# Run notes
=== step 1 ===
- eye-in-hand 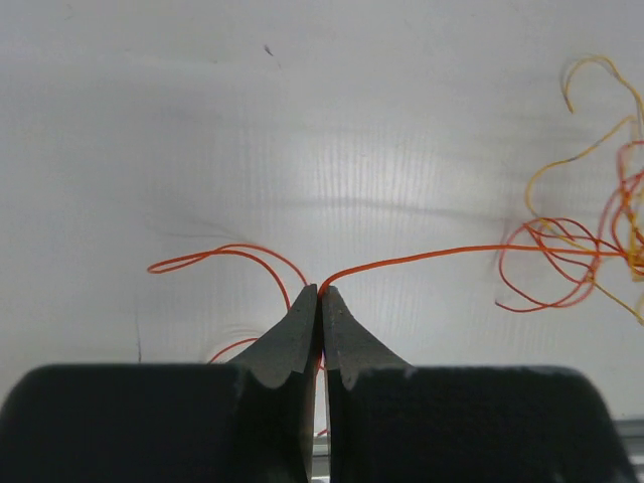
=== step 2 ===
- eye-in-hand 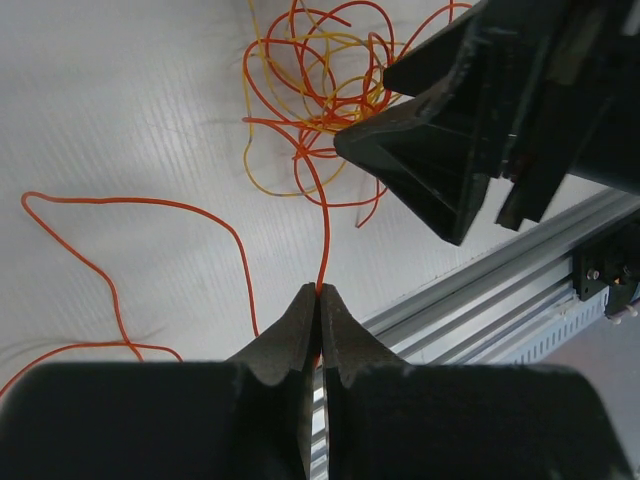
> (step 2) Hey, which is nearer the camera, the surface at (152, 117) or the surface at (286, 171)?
The surface at (152, 117).
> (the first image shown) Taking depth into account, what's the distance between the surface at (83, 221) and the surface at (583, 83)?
0.347 m.
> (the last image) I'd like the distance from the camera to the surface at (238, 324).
0.266 m.
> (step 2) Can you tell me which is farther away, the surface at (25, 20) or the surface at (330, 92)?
The surface at (330, 92).
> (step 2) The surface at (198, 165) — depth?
0.229 m.
